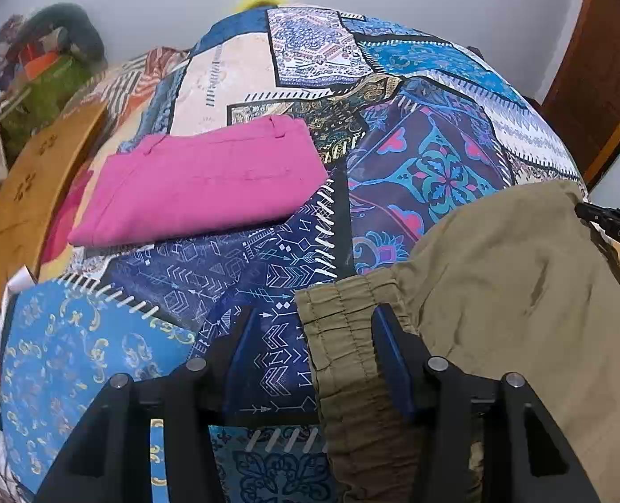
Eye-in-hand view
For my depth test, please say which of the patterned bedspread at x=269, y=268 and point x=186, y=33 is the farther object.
Point x=186, y=33.
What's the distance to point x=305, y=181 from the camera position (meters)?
0.231 m.
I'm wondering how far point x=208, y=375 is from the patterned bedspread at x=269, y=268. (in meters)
0.102 m.
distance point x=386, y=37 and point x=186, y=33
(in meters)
1.125 m.
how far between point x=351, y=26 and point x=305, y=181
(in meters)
0.484 m.
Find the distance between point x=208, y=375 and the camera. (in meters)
0.072 m.
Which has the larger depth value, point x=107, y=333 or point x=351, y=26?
Point x=351, y=26.
